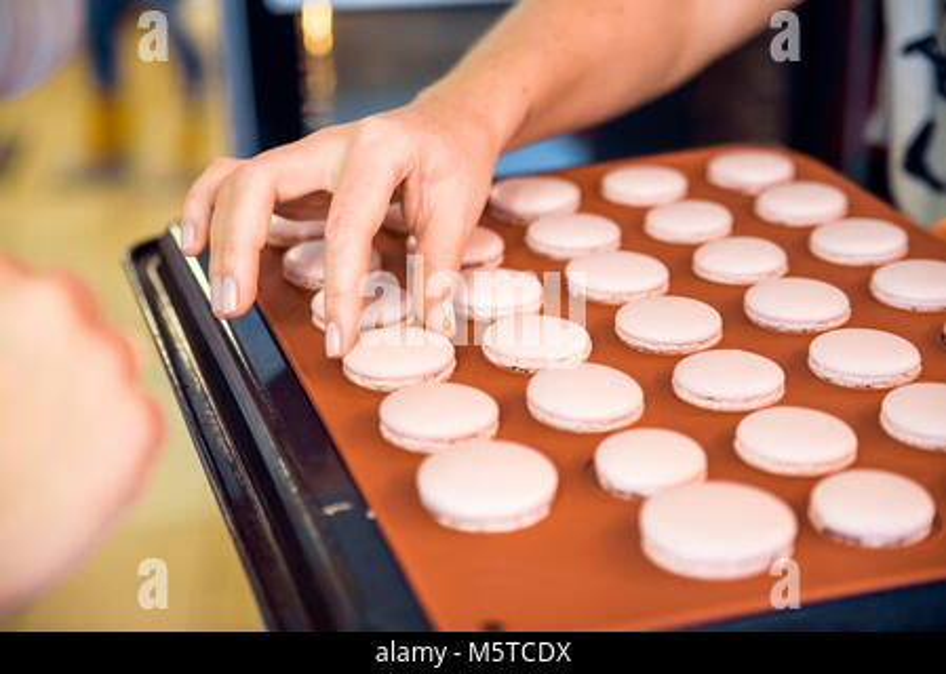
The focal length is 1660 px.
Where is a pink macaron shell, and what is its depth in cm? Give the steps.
Pixel: (717, 529)
Opposite edges: (641, 529), (797, 531)
Apparent span = sqrt((797 - 641)^2 + (531 - 529)^2) = 156 px
True span ≈ 4.5 cm
Depth = focal length * true span / apparent span = 1660 * 4.5 / 156 = 47.9 cm
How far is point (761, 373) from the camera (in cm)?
55.7
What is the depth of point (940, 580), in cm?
47.2
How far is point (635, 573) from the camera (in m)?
0.475
